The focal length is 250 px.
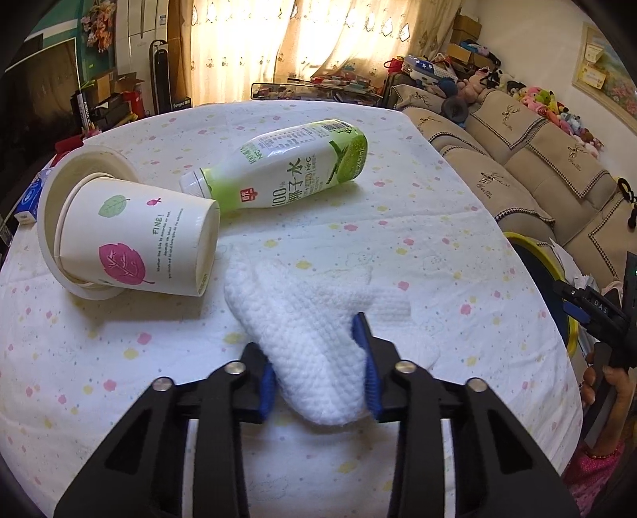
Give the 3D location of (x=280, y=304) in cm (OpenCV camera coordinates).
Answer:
(-1.5, 1.8, 10.5)

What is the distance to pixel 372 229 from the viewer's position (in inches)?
7.44

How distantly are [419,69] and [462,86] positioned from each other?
44.0cm

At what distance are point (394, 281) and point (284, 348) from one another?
0.324ft

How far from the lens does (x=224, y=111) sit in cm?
26.9

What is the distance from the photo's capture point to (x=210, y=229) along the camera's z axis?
0.121 metres

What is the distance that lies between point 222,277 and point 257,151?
8.7 centimetres

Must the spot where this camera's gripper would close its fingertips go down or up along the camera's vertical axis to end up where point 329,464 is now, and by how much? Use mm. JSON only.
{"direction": "down", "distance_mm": 63}

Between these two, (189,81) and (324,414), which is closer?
(324,414)

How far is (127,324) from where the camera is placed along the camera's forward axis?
4.44 inches

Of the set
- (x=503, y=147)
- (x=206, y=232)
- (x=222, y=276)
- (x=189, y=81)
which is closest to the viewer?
(x=206, y=232)

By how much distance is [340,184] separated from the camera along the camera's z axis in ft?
0.721

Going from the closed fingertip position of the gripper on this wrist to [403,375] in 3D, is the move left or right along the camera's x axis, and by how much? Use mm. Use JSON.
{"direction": "right", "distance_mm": 30}

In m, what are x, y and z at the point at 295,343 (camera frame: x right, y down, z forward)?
(-0.008, 0.032, 0.093)

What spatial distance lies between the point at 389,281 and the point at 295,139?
0.121 metres

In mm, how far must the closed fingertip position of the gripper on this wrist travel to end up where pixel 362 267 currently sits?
56

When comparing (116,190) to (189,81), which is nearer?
(116,190)

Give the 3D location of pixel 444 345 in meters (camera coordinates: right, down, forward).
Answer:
(0.083, 0.053, 0.136)

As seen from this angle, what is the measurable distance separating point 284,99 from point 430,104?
1.354m

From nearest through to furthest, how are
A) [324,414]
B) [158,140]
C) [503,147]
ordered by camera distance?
[324,414], [158,140], [503,147]

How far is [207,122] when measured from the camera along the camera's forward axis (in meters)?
0.258

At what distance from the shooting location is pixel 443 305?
0.155 meters

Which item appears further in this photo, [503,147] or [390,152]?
[503,147]

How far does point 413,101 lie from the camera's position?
5.089 ft

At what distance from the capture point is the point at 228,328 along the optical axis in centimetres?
12.6

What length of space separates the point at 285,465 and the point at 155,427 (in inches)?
2.85

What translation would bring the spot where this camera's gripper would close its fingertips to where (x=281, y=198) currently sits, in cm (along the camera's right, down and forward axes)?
(-2.5, -8.2, 4.4)
